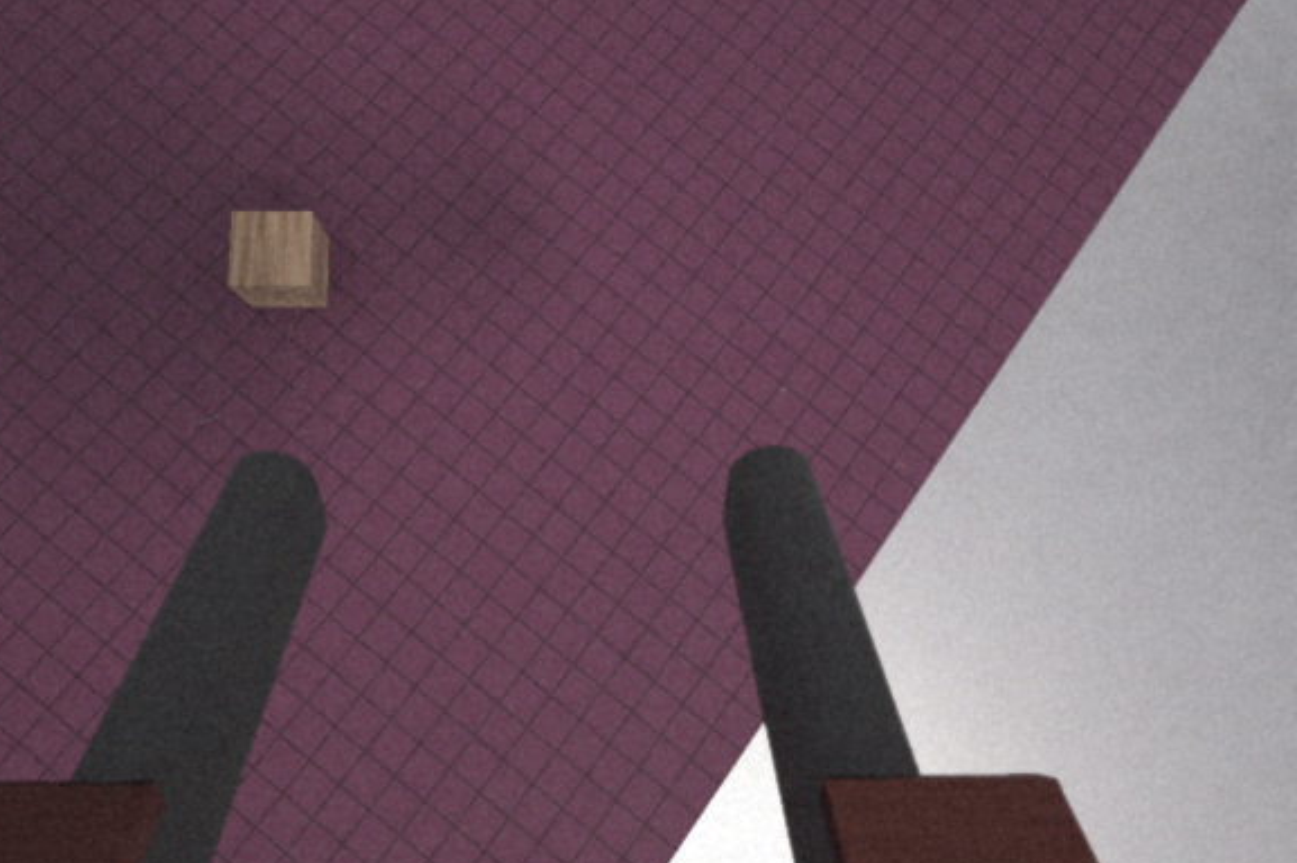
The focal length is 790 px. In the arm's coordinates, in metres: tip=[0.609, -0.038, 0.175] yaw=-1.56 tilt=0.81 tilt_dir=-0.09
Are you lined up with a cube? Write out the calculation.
Cube: pixel (279, 259)
Going straight down, the gripper lands at: (516, 509)
Offset right in the picture ≈ -0.058 m
Offset up in the picture ≈ 0.061 m
Picture right, in the arm's axes = (cos(yaw), sin(yaw)) = (cos(-1.56), sin(-1.56)) = (0.011, -1.000)
Picture up, in the arm's axes = (-sin(yaw), cos(yaw)) = (1.000, 0.011)
Move = offset right · picture right + offset up · picture up = -0.058 · (0.011, -1.000) + 0.061 · (1.000, 0.011) = (0.060, 0.059) m
New position = tip + move = (0.609, -0.038) + (0.060, 0.059) = (0.669, 0.021) m
Length of the move = √(0.060² + 0.059²) = 0.084 m
Lined up (within 0.02 m)? 0.084 ≥ 0.02, so no
